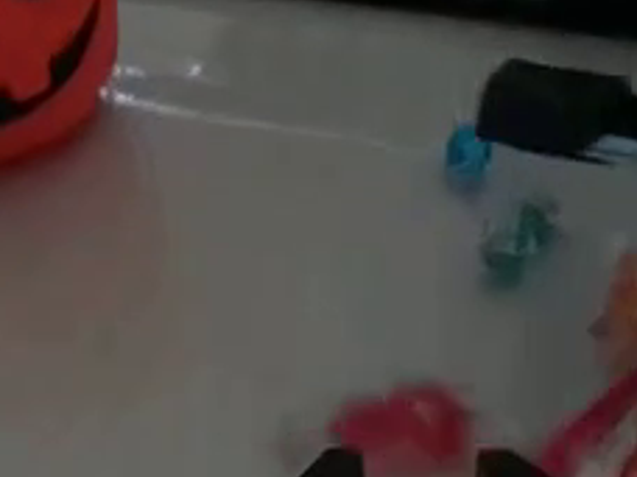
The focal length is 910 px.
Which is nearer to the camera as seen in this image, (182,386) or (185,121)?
(182,386)

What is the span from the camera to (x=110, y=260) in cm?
34.8

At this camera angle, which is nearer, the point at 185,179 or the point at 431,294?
the point at 431,294

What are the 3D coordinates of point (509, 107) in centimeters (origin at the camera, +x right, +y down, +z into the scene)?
(4.7, -3.2, 22.6)

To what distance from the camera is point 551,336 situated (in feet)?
1.026

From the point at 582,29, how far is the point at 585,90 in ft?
1.024

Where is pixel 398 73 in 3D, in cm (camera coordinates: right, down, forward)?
(4.1, -8.3, 47.2)

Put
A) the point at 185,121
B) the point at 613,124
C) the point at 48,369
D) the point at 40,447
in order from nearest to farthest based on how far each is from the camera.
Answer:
the point at 613,124
the point at 40,447
the point at 48,369
the point at 185,121

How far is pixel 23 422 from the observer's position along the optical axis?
0.925 ft

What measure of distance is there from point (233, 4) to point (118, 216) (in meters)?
0.210

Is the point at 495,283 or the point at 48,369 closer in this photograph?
the point at 48,369

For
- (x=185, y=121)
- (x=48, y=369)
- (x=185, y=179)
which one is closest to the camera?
(x=48, y=369)

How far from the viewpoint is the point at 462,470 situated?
26.5cm

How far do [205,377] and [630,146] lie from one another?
0.152 meters

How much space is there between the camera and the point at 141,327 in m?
0.317

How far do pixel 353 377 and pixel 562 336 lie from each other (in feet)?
0.252

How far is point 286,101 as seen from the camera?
0.447 meters

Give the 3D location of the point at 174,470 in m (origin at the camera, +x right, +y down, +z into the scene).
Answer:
(-0.043, 0.070, 0.267)

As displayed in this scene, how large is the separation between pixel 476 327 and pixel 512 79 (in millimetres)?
113

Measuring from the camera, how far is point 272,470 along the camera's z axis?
0.266 meters

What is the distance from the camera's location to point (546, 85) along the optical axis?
22.3 centimetres

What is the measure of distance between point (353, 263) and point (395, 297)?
2.4cm

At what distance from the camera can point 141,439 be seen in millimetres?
276
